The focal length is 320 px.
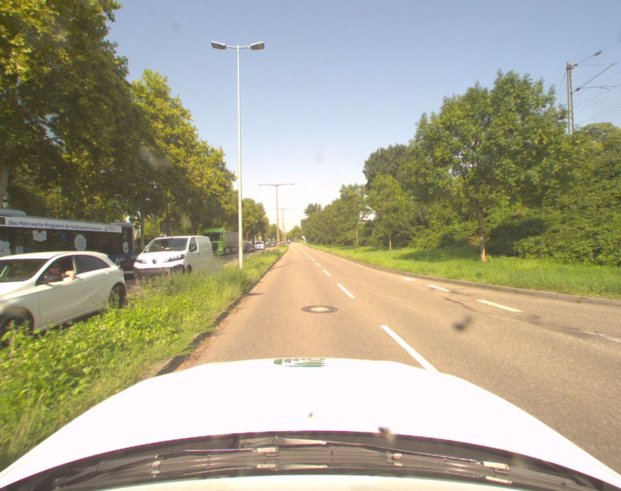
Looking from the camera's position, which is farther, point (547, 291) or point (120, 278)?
point (547, 291)

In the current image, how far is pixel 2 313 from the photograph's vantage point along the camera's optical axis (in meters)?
4.20

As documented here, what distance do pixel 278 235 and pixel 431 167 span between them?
3450 cm

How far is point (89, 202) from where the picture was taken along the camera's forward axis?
24.3 m

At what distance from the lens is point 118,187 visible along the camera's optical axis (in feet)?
80.0

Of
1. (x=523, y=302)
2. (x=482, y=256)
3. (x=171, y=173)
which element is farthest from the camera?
(x=171, y=173)

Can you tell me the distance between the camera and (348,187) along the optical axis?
45071mm

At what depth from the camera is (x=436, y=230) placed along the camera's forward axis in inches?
1142

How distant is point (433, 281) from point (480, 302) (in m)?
4.33

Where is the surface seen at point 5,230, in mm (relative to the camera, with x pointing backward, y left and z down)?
(-10195, 10364, -507)

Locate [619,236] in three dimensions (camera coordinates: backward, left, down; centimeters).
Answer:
(-1250, -1154, -37)

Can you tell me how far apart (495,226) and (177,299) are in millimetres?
23670

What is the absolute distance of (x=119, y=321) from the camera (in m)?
4.36

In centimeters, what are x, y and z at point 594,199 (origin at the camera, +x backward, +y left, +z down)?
(-1607, -1373, -222)

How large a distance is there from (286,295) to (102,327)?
5.83m

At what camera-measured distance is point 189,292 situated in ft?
21.4

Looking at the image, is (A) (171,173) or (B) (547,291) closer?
(B) (547,291)

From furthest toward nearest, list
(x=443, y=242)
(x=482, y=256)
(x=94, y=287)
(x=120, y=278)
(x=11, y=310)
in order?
(x=443, y=242)
(x=482, y=256)
(x=120, y=278)
(x=94, y=287)
(x=11, y=310)

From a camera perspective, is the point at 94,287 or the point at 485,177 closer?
the point at 94,287

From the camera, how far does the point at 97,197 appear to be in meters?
28.1

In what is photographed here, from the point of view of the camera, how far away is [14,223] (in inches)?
415

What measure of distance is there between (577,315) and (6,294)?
1014cm

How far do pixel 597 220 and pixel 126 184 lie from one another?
2962cm
